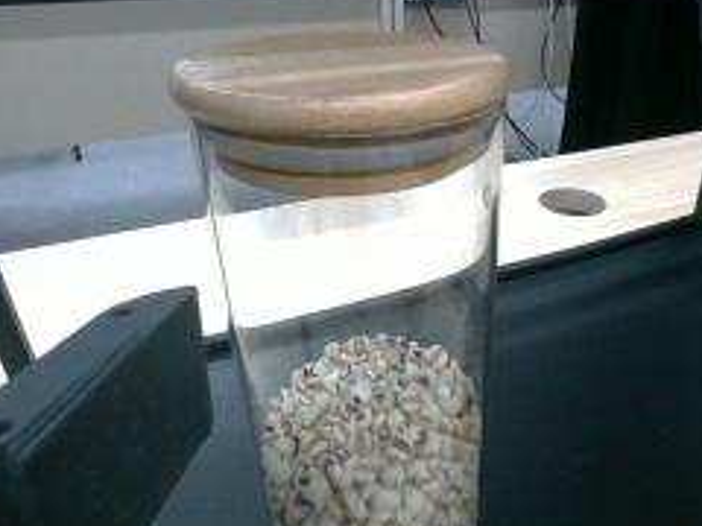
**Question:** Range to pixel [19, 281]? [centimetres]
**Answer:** 42.2

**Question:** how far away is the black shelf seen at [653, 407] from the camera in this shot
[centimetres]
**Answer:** 26.6

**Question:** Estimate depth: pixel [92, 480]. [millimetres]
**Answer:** 71

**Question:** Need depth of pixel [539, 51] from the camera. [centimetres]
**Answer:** 201.5

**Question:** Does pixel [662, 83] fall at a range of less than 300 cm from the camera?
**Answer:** Yes

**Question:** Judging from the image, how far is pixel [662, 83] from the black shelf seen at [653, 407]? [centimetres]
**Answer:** 124.1

